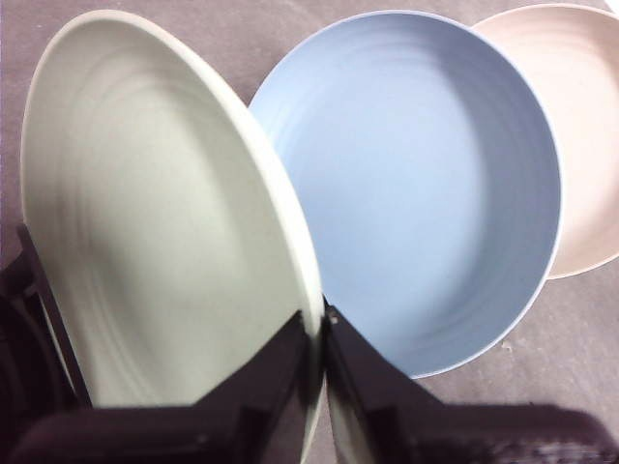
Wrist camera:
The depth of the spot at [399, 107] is 9.9 inches.
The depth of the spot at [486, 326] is 8.6 inches.
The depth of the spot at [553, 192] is 7.7 inches.
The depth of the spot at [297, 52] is 10.3 inches.
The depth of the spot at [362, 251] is 10.7 inches.
